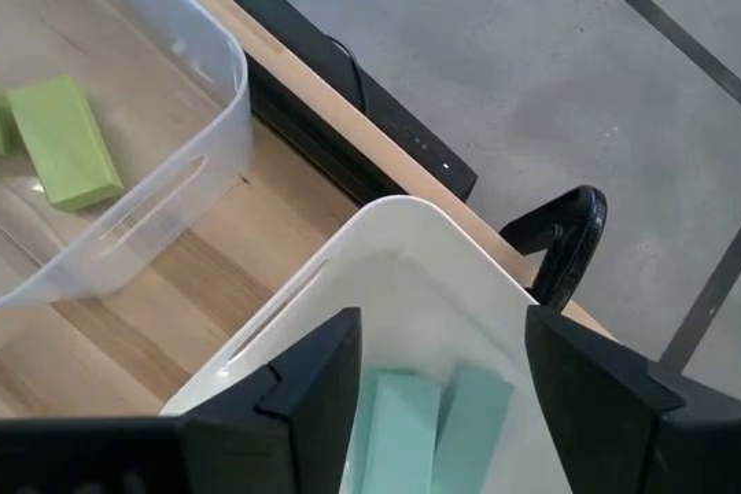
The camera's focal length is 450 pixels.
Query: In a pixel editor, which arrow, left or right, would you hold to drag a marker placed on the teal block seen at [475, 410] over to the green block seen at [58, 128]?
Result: left
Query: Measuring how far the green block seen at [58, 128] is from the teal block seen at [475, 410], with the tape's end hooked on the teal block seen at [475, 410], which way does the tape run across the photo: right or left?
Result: left
